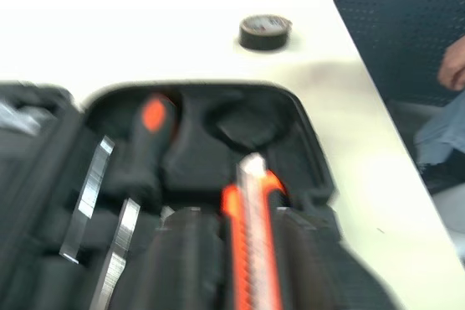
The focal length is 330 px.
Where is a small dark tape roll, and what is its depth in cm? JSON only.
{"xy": [264, 33], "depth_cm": 31.4}
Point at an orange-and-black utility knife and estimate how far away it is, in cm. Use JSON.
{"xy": [254, 276], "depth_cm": 8.2}
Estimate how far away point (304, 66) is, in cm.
30.1
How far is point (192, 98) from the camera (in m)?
0.22
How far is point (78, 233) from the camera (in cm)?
14.8
